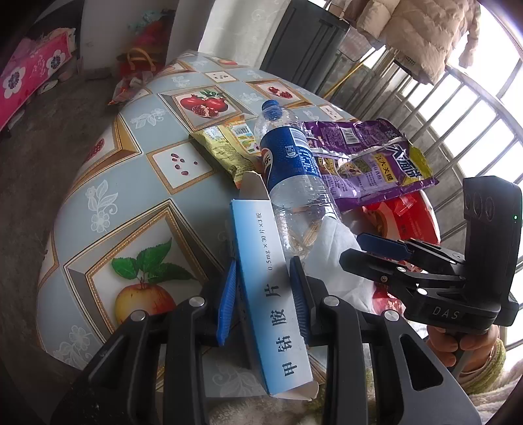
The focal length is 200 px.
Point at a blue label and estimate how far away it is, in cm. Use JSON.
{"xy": [287, 157], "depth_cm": 19.8}
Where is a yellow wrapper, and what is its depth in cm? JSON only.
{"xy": [229, 142], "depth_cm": 24.6}
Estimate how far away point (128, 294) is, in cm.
13.0
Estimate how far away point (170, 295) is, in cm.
14.7
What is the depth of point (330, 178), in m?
0.244
